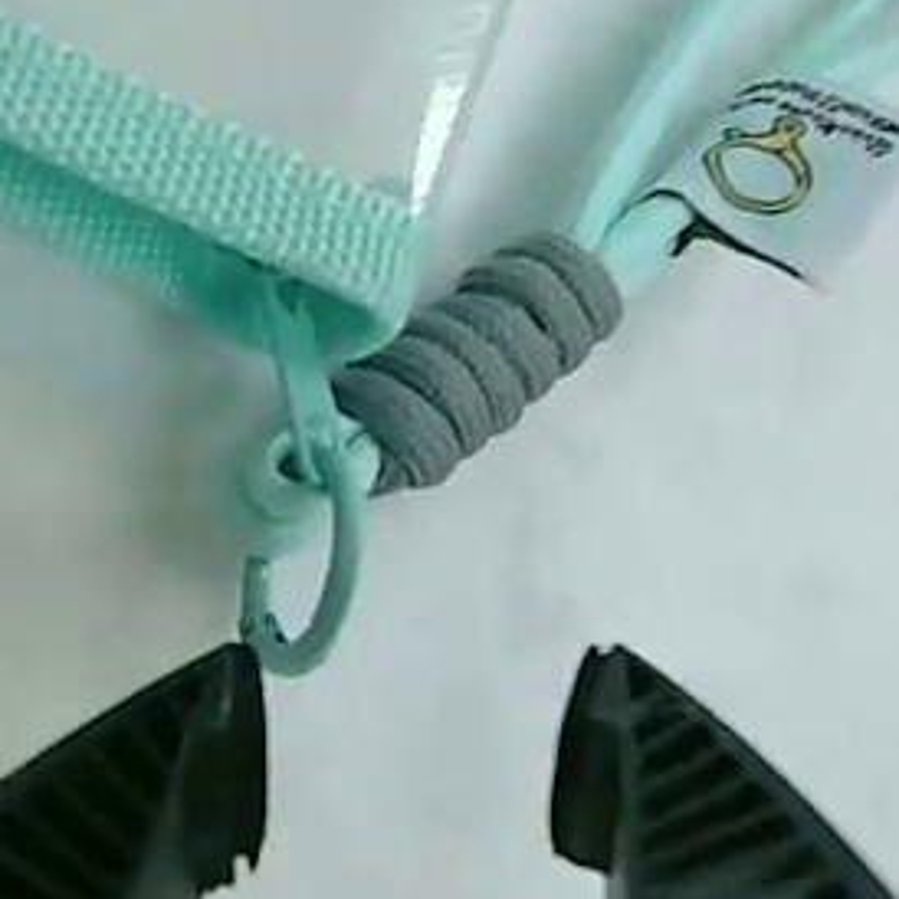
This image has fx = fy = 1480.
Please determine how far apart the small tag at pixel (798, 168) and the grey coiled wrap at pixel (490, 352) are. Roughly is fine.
5 cm

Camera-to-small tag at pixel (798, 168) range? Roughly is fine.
19 cm

